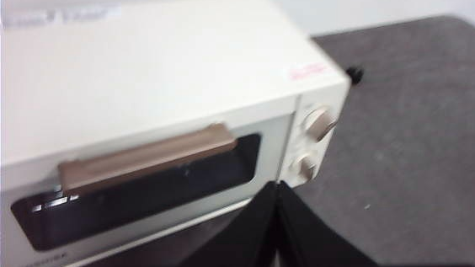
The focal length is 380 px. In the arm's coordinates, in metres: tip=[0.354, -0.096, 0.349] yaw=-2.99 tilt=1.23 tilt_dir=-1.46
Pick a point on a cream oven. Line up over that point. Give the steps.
Cream oven: pixel (152, 112)
Where the gripper would land: below the picture
Error right in the picture ≈ -0.091 m
Error up in the picture ≈ 0.175 m
Picture right, in the arm's axes = (cos(yaw), sin(yaw)) = (cos(-2.99), sin(-2.99)) = (-0.989, -0.151)
Picture up, in the arm's axes = (-sin(yaw), cos(yaw)) = (0.151, -0.989)
Move = error right × picture right + error up × picture up = -0.091 × (-0.989, -0.151) + 0.175 × (0.151, -0.989) = (0.116, -0.159) m
New position = tip + move = (0.354, -0.096) + (0.116, -0.159) = (0.470, -0.255) m
Distance to move = √(0.116² + (-0.159)²) = 0.197 m
Lined up to begin with (within 0.02 m)? 0.197 ≥ 0.02, so no
